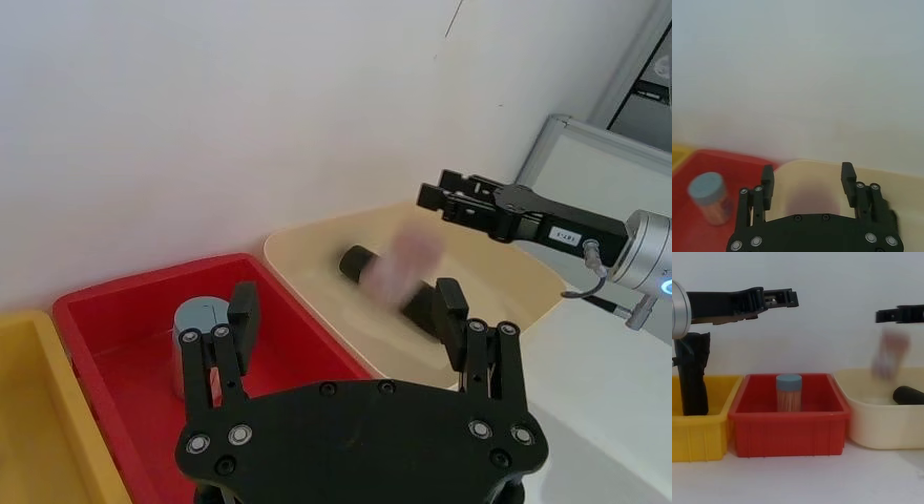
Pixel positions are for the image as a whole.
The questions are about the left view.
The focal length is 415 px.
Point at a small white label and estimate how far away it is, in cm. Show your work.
Location: (565, 235)
Edges: (551, 231), (580, 241)
Apparent span = √((580 − 551)² + (241 − 231)²) = 31 px
Actual span ≈ 2.3 cm
Distance from the camera = focal length × actual span ÷ apparent span = 415 × 2.3 ÷ 31 = 30.8 cm
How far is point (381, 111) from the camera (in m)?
0.47
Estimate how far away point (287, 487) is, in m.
0.09
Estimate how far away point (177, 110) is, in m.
0.32
